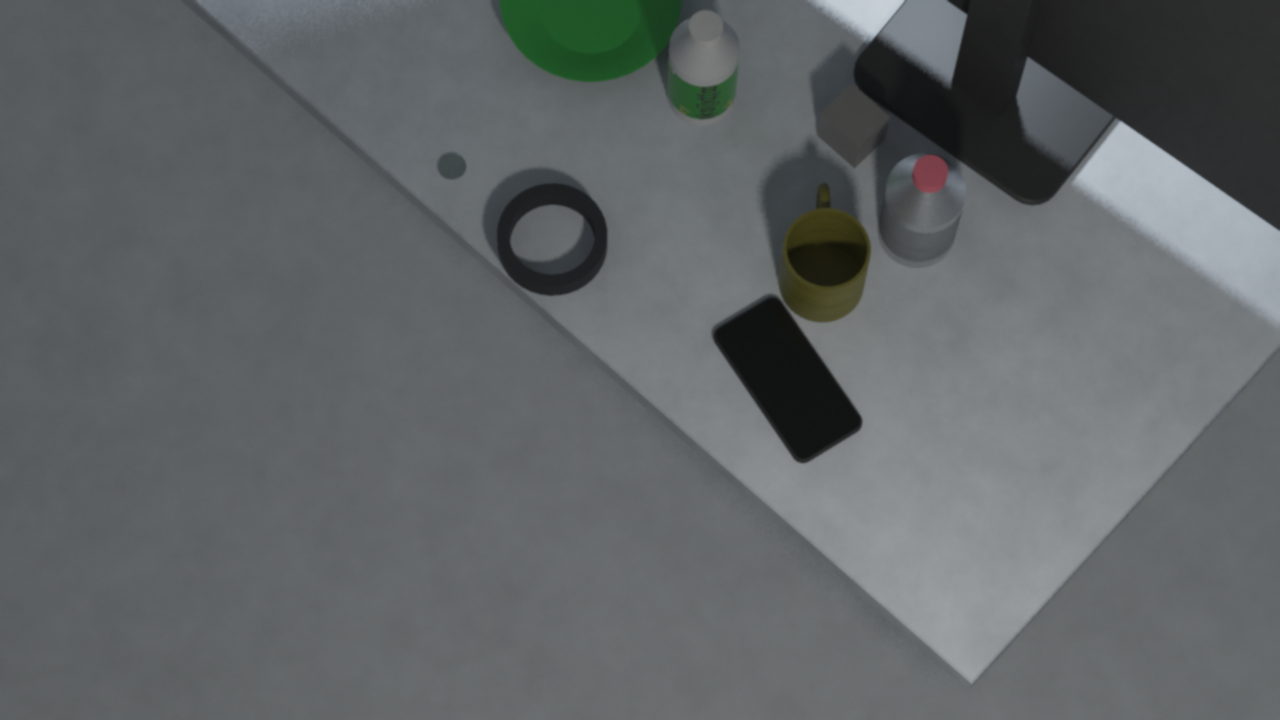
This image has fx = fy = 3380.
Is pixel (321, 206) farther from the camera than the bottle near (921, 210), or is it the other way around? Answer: pixel (321, 206)
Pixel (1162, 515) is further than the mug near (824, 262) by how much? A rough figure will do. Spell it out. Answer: sixty-two centimetres
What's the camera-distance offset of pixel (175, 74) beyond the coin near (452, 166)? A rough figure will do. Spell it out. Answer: seventy-six centimetres
